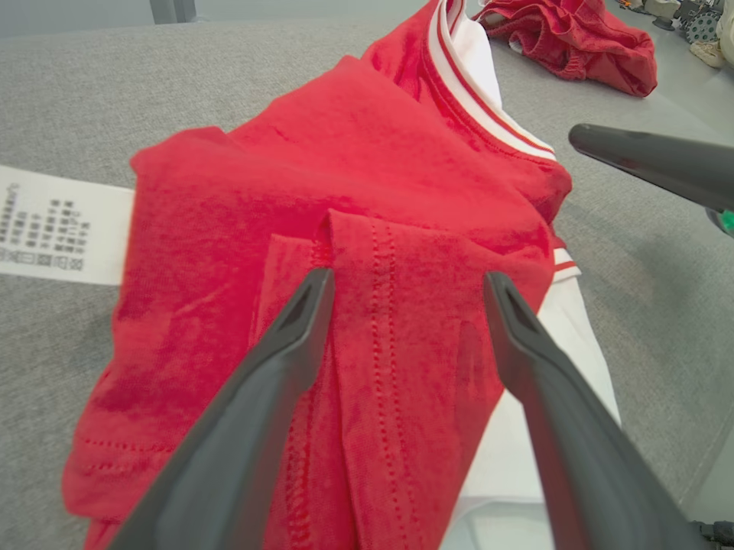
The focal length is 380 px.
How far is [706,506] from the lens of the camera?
0.150 metres

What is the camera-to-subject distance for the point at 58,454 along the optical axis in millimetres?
109

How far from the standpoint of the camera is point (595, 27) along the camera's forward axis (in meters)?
0.303

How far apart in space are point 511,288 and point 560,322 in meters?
0.097

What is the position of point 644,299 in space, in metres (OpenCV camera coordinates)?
(0.153, 0.014, 0.193)

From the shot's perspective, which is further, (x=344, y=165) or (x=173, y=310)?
(x=344, y=165)

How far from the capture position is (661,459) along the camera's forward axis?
0.152 meters

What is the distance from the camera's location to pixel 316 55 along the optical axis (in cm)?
27.9

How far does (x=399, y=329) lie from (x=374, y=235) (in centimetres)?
2.7

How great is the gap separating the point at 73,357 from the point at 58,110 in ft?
0.473

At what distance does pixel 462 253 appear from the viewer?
4.39 inches

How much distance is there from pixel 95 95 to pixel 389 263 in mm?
204

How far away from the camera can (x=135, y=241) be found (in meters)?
0.097

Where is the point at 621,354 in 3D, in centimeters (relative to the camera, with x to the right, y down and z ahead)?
(12.3, 3.9, 17.0)

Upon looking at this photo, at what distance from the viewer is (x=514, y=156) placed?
18.4 cm

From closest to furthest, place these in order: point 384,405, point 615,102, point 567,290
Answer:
point 384,405
point 567,290
point 615,102

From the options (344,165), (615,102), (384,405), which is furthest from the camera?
(615,102)

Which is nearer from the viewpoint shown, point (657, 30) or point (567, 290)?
point (567, 290)

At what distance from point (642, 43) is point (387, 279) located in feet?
1.300

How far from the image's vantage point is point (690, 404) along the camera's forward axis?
0.171 m

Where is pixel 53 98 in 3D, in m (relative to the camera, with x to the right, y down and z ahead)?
(-0.165, -0.093, 0.197)

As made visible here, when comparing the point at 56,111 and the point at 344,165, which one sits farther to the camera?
the point at 56,111

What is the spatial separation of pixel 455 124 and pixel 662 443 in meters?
0.183
